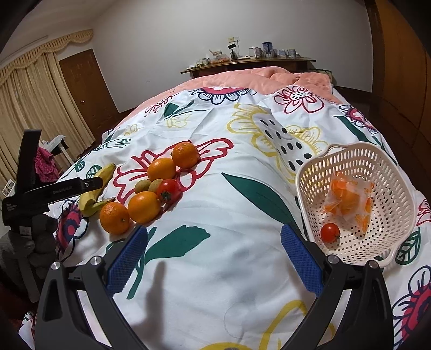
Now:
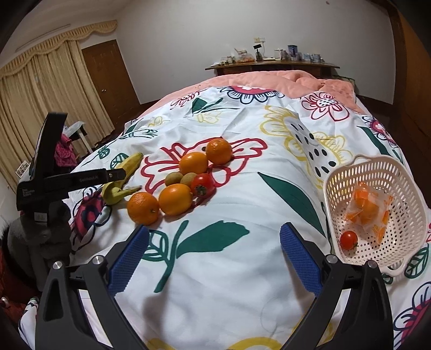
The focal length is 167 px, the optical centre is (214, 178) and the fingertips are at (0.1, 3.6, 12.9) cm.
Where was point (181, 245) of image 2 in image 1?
[149, 252]
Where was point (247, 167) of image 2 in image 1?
[212, 169]
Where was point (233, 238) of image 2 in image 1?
[194, 242]
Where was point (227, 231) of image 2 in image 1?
[189, 235]
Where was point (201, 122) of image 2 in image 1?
[170, 127]
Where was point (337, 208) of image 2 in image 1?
[315, 201]
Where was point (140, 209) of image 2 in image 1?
[110, 219]
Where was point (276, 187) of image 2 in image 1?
[240, 187]
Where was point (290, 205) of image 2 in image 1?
[255, 203]
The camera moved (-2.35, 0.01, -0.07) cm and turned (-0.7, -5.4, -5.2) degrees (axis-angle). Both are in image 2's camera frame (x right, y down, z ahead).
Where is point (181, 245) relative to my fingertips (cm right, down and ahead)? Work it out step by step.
Same point in image 1: (149, 252)
Lens distortion: too large to triangulate
Depth by eye: about 13.8 cm
Right of the camera: about -2.9 cm
Down from the camera: about 6.1 cm
From the fingertips = (right, down, depth) - fingertips = (-2.9, 6.1, 13.8) - (0.1, 3.6, 12.9) = (-3.0, 2.5, 0.9) cm
Is that point where the fingertips would close? no
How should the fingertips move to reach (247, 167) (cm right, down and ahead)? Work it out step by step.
Same point in image 1: (212, 169)
Lens distortion: too large to triangulate
Depth by eye: about 20.0 cm
Right of the camera = (x - centre x) * depth / focal length = (247 - 214) * 20.0 / 167 = 4.0 cm
Down from the camera = (y - centre y) * depth / focal length = (167 - 178) * 20.0 / 167 = -1.3 cm
From the fingertips = (right, down, depth) - fingertips = (4.0, -1.3, 20.0) - (0.1, 3.6, 12.9) = (3.9, -4.9, 7.1) cm
Is that point where the fingertips would close? no
